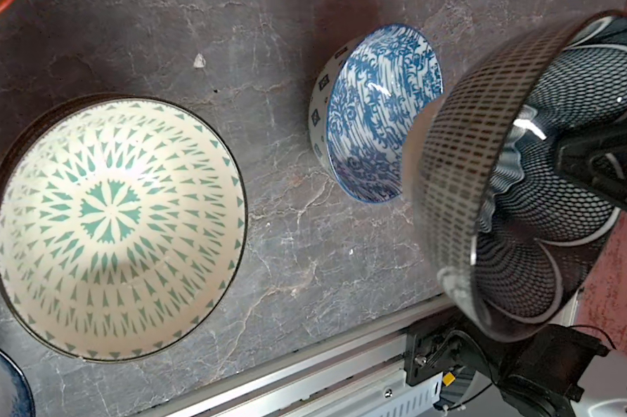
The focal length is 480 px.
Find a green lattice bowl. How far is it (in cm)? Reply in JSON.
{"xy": [119, 216], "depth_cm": 26.0}
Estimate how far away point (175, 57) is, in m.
0.299
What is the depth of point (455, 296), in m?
0.167
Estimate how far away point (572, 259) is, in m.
0.208
